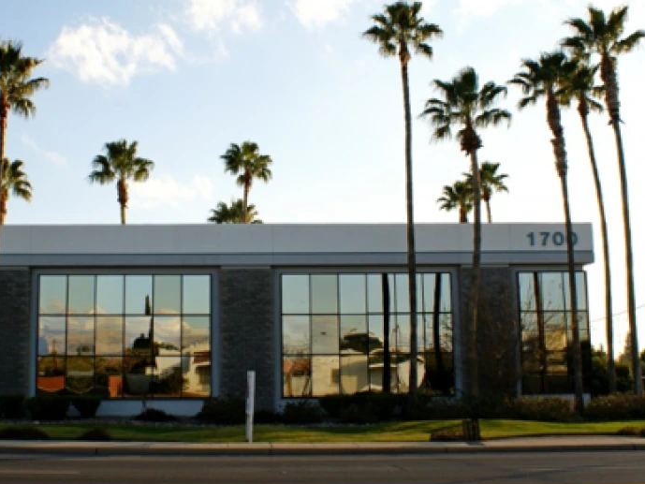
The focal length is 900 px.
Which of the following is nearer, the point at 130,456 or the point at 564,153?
the point at 130,456

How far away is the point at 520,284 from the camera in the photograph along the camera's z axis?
3704cm

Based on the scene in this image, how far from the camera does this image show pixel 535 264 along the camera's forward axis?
37.1 meters

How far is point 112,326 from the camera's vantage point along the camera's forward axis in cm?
3509

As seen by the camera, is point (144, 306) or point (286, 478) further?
point (144, 306)

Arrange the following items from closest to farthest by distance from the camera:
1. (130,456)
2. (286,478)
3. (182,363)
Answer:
(286,478) → (130,456) → (182,363)

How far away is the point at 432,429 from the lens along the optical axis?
90.5 ft

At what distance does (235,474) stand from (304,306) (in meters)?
19.4

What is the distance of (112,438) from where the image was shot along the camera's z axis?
2462cm

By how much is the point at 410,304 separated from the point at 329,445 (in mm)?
12149

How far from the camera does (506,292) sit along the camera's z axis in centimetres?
3655

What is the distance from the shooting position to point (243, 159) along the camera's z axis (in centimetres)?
5334

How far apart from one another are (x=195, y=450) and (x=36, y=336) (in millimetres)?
15259

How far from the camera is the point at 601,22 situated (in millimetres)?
35846

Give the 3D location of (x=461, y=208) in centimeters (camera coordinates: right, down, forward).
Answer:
(754, -185, 5028)

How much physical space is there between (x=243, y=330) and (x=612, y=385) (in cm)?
1435

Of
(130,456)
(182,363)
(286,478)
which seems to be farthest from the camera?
(182,363)

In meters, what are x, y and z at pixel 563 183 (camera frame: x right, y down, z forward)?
(9.44, -2.29, 36.54)

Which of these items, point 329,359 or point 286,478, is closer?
point 286,478

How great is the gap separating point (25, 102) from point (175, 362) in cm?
1204

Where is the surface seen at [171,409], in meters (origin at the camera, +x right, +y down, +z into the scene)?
(-5.79, 6.45, 34.54)

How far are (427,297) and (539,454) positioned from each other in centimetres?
1536

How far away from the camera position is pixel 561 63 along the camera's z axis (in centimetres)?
3613
